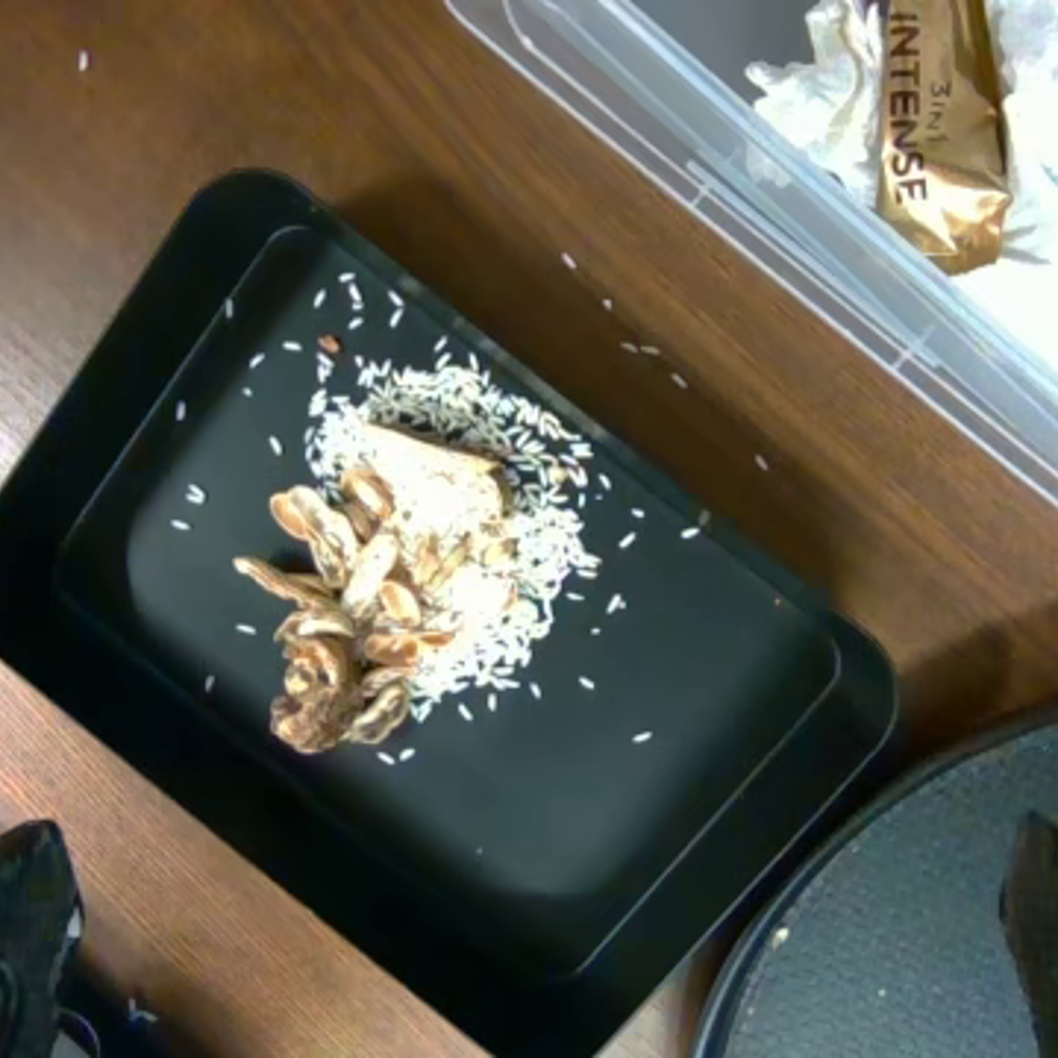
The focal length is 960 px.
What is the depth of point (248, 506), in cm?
34.2
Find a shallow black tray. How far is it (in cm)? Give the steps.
Pixel: (530, 862)
Edge pixels: (84, 373), (743, 895)
Apparent size = √((743 - 84)² + (895 - 373)²) = 841 px
Physical size ≈ 28.1 cm
Depth = focal length · physical size / apparent size = 960 · 28.1 / 841 = 32.1 cm
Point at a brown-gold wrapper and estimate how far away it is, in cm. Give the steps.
Pixel: (941, 92)
Edge pixels: (883, 136), (1003, 136)
Apparent size = 1003 - 883 = 120 px
Physical size ≈ 3.5 cm
Depth = focal length · physical size / apparent size = 960 · 3.5 / 120 = 28.0 cm
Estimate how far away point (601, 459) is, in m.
0.326
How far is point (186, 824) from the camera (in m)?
0.361
